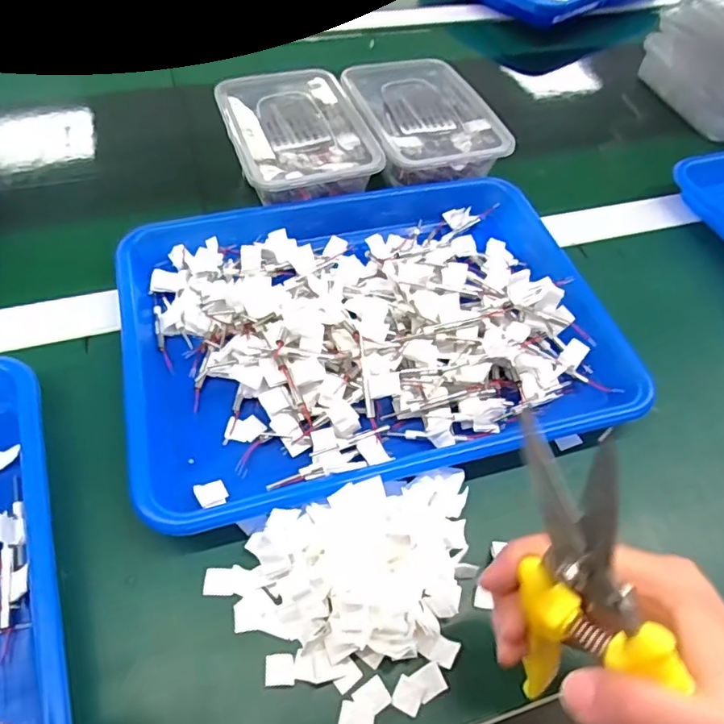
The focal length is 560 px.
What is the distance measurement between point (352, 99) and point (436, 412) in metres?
0.318

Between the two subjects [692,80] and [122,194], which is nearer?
[122,194]

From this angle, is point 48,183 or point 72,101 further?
point 72,101

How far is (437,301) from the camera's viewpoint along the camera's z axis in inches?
15.27

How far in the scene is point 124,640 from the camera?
0.952 feet

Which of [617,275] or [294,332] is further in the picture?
[617,275]

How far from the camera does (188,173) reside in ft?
1.734

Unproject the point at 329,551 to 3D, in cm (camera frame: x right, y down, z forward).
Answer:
(-1.7, 10.2, 30.0)

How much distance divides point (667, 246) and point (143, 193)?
0.474 metres

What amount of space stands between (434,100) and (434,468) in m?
0.358

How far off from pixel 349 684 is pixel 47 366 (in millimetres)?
277

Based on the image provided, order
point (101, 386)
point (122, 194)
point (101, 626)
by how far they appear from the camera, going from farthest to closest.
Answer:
point (122, 194) → point (101, 386) → point (101, 626)

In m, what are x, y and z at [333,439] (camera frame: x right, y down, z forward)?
(-0.018, 0.048, 0.346)

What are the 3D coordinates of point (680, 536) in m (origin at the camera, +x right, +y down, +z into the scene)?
(0.193, 0.106, 0.341)

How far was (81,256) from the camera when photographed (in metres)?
0.500

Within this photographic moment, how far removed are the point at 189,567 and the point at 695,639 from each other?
0.796ft

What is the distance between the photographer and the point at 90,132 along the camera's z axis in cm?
56.2

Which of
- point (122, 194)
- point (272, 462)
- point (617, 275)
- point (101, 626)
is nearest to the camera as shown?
point (101, 626)

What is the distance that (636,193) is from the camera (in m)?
0.732

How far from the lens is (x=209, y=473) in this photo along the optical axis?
33.7cm

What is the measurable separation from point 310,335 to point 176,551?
149mm

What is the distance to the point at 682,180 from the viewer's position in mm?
509

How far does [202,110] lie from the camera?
568 millimetres
